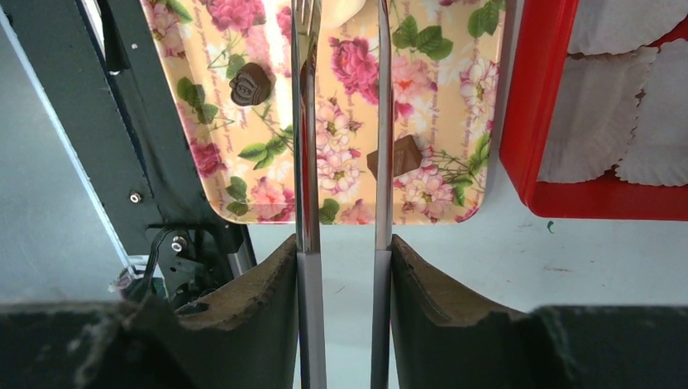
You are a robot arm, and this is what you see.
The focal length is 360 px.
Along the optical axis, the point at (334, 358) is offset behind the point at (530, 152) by 0.210 metres.
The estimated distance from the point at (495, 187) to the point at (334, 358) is 0.266 metres.
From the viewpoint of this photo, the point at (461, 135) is 0.245 metres away.
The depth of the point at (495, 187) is 0.264 metres.
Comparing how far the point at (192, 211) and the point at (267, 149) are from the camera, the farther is the point at (192, 211).
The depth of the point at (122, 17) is 0.239 metres.
